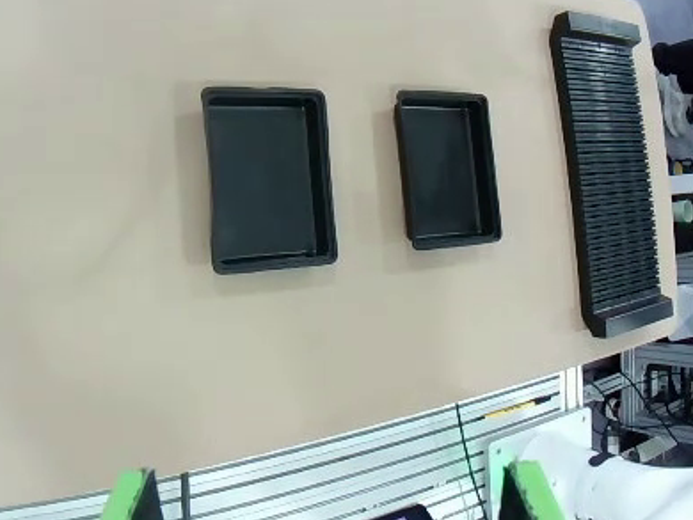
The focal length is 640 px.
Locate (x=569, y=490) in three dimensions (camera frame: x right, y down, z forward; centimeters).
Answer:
(35.5, 36.2, 92.9)

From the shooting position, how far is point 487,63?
831mm

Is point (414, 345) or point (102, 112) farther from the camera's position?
point (414, 345)

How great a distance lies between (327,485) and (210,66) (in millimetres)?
580

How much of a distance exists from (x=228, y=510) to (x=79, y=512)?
0.656ft

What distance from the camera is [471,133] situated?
0.81m

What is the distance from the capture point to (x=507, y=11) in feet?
2.80

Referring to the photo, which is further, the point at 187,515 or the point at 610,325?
the point at 610,325

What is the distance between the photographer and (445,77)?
0.80 meters

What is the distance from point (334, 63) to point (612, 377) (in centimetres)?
179.0

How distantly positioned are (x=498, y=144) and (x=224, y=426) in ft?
1.65

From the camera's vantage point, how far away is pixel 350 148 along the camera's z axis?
0.73 metres

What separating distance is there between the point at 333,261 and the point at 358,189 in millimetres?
100

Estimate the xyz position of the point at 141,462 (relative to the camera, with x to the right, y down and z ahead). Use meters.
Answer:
(-0.212, 0.208, 0.616)

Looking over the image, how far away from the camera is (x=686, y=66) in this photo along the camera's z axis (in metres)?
2.31

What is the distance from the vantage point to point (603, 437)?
2203mm

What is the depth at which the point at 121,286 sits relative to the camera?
2.003ft

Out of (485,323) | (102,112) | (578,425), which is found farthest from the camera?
(578,425)

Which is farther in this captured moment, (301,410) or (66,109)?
(301,410)

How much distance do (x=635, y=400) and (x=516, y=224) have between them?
1604mm

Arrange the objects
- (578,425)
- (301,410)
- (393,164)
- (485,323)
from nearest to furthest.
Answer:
1. (301,410)
2. (393,164)
3. (485,323)
4. (578,425)

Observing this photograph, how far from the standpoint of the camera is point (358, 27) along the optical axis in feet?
2.42

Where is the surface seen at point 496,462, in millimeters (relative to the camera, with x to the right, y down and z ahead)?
(249, 332, 1003)
